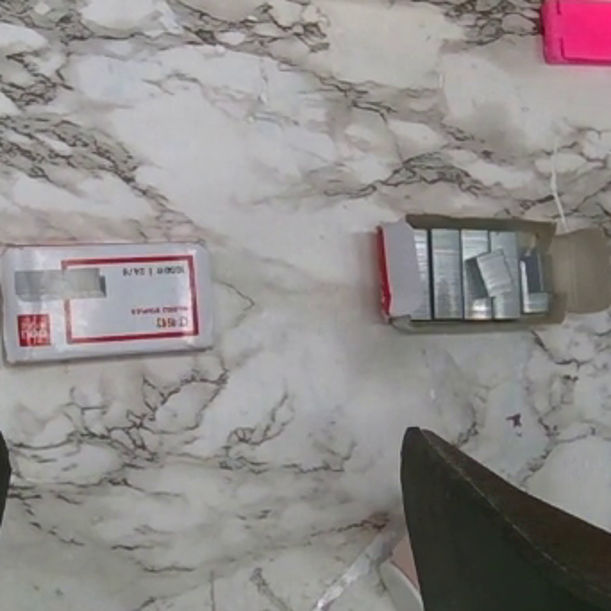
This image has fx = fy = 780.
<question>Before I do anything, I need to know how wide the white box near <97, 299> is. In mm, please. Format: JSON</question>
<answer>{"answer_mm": 35}</answer>
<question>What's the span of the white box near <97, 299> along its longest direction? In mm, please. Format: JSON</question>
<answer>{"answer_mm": 66}</answer>
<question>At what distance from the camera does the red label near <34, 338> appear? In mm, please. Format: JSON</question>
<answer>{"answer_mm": 243}</answer>
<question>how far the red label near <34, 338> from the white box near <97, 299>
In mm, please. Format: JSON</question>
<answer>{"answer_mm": 23}</answer>
